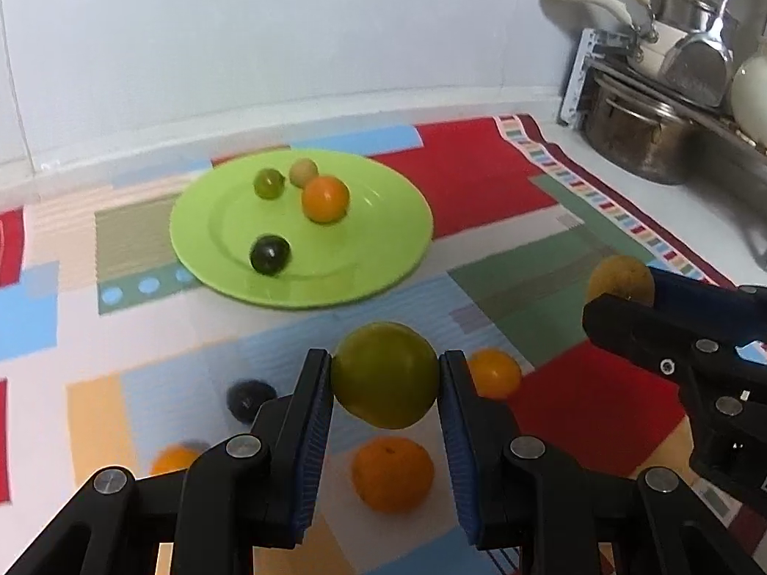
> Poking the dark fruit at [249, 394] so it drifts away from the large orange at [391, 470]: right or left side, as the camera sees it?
right
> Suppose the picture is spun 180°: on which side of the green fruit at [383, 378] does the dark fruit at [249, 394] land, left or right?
right
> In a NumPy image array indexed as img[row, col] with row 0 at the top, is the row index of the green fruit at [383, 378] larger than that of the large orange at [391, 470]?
no
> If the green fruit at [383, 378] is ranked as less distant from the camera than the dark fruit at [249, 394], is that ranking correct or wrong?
correct
